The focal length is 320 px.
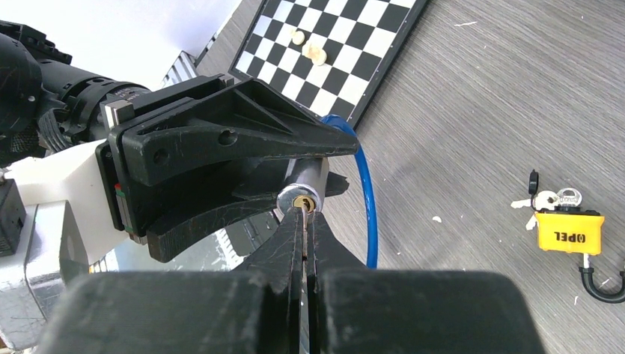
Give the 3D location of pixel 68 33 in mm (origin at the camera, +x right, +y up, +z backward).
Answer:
(-478, 281, -630)

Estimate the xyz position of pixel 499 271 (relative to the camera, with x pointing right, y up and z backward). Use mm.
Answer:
(196, -99, -335)

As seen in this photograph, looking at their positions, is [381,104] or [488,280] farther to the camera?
[381,104]

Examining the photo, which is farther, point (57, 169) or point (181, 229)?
point (181, 229)

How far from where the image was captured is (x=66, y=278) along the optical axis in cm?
11.4

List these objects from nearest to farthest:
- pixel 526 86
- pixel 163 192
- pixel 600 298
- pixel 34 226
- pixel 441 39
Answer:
pixel 34 226 → pixel 163 192 → pixel 600 298 → pixel 526 86 → pixel 441 39

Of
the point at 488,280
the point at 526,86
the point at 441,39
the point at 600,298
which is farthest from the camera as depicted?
the point at 441,39

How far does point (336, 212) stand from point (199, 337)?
43.3 centimetres

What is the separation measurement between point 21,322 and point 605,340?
1.336 feet

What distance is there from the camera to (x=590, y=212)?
0.281 meters

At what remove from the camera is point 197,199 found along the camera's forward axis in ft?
0.597

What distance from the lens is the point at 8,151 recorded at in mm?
186

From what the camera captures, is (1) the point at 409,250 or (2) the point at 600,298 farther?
(1) the point at 409,250

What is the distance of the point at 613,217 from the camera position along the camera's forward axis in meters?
0.291

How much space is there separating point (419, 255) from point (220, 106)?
0.301 meters

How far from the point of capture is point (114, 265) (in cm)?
79.8

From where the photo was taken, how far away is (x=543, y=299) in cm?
31.0

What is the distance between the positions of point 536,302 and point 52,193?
39.0cm

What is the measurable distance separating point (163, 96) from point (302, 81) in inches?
14.33

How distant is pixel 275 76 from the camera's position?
1.788 ft

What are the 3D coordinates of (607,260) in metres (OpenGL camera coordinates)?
(0.266, -0.075, -0.288)

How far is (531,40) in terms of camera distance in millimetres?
352

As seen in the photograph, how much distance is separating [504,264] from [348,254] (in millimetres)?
314
